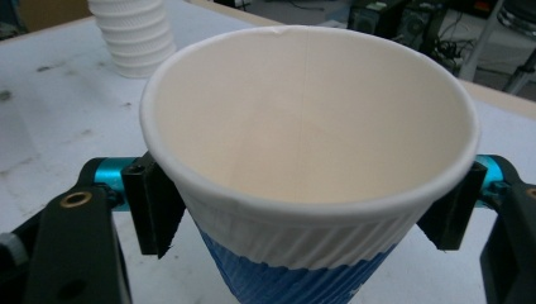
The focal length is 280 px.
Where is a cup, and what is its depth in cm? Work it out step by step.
Pixel: (133, 23)
Opposite edges: (106, 41), (168, 23)
Span in pixels = √((168 - 106)² + (41 - 23)²) = 65 px
Actual span ≈ 7.1 cm
Depth = focal length · actual span / span in pixels = 280 · 7.1 / 65 = 30.6 cm
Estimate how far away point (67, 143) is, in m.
0.25
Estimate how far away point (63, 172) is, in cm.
22.6
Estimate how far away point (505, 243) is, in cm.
6.7
